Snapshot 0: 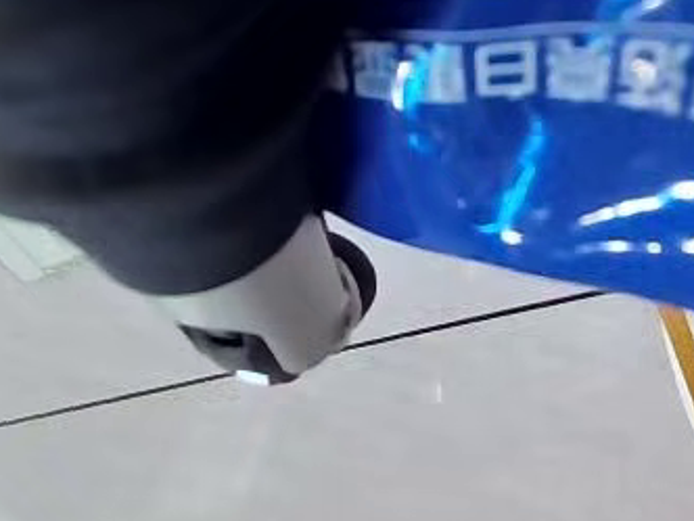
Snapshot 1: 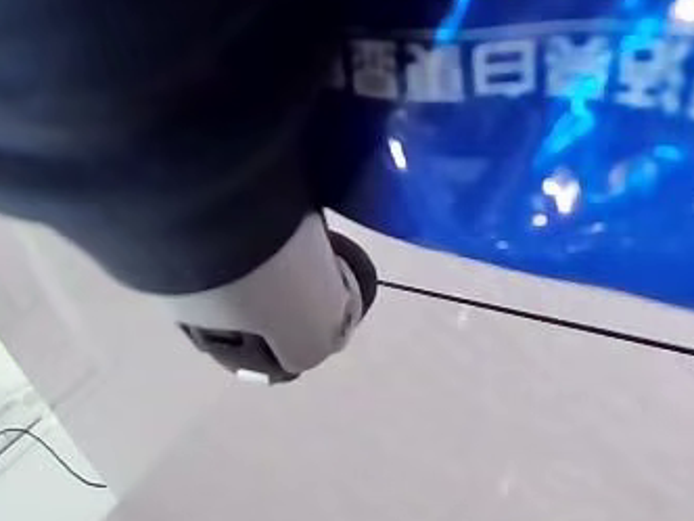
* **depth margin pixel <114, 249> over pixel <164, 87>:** 2.3 cm
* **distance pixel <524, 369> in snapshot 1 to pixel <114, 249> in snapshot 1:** 52.5 cm
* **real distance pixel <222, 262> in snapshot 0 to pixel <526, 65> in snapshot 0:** 5.6 cm
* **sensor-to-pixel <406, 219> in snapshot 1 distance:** 9.7 cm
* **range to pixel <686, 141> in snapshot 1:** 9.9 cm
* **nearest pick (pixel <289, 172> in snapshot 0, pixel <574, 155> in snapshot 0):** pixel <574, 155> in snapshot 0
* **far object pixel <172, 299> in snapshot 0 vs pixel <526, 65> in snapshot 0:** pixel <172, 299> in snapshot 0
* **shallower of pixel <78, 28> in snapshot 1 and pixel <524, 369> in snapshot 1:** pixel <78, 28> in snapshot 1
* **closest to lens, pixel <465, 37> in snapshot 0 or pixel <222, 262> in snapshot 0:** pixel <465, 37> in snapshot 0
